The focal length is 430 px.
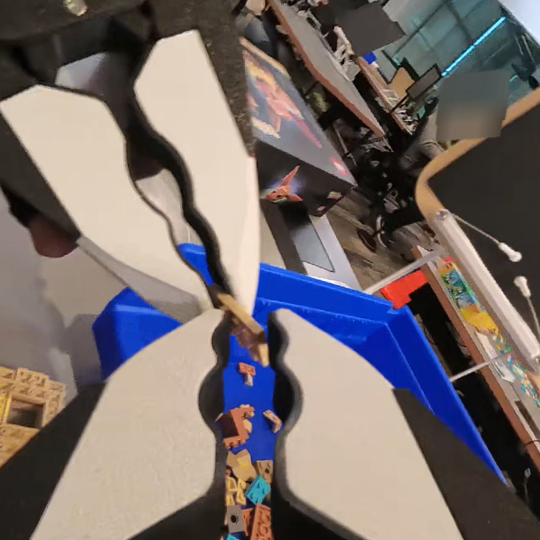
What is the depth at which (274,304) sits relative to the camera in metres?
0.304

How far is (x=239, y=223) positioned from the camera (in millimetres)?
147

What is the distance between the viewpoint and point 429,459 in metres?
0.075

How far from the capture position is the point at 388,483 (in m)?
0.070

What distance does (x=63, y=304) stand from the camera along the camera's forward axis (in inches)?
10.66

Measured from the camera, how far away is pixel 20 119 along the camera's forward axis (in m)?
0.127

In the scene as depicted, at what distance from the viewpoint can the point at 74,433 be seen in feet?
0.248
